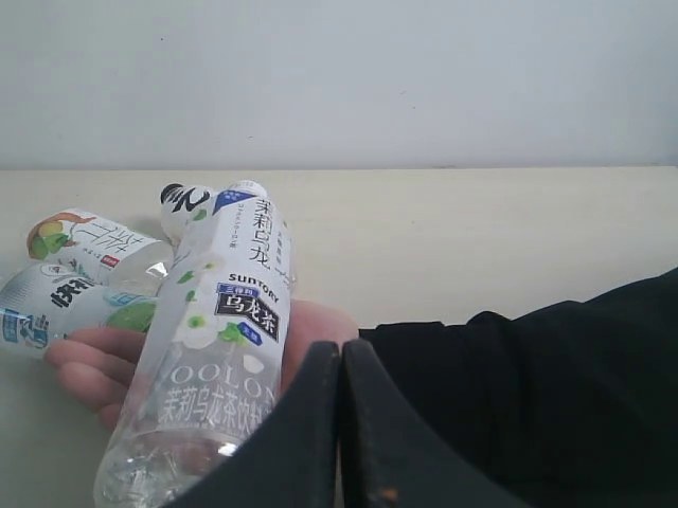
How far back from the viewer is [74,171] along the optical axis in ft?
2.31

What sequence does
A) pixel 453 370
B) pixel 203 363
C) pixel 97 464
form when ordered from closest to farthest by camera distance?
pixel 203 363, pixel 453 370, pixel 97 464

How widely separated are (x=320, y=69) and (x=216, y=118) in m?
0.15

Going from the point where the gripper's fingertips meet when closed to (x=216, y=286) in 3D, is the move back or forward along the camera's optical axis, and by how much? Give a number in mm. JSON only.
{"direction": "forward", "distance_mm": 86}

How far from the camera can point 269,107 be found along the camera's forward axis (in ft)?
2.20

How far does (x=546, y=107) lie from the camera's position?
67.0 centimetres

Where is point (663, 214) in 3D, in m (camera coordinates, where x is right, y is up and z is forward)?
(0.370, 0.022, 0.599)

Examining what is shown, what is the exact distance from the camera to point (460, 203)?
61.7 centimetres

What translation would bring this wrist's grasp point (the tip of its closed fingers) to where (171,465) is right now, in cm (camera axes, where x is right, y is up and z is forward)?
(-5.0, -3.4, 3.4)

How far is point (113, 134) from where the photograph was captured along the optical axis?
2.280ft

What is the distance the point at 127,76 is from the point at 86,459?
478mm

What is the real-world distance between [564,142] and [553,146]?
0.01 metres

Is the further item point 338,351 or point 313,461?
point 338,351

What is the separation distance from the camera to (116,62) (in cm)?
64.1

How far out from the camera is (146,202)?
622mm

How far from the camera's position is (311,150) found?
0.70m

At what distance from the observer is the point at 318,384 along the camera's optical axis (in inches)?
3.70

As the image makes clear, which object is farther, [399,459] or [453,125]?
[453,125]

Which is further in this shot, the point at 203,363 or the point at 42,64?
the point at 42,64

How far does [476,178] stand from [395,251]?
0.21 m

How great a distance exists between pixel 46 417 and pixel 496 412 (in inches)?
11.59

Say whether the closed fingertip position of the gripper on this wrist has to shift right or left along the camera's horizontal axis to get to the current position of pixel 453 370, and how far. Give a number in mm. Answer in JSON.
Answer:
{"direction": "right", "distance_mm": 53}

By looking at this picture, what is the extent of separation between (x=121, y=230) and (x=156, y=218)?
0.489 feet

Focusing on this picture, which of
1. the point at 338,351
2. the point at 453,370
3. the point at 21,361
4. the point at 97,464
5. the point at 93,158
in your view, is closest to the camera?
the point at 338,351

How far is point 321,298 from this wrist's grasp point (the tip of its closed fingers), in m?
0.34

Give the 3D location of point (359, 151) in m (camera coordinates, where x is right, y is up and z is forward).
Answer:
(0.030, 0.111, 0.706)

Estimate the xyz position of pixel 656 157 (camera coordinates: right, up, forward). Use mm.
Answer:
(430, 103, 711)
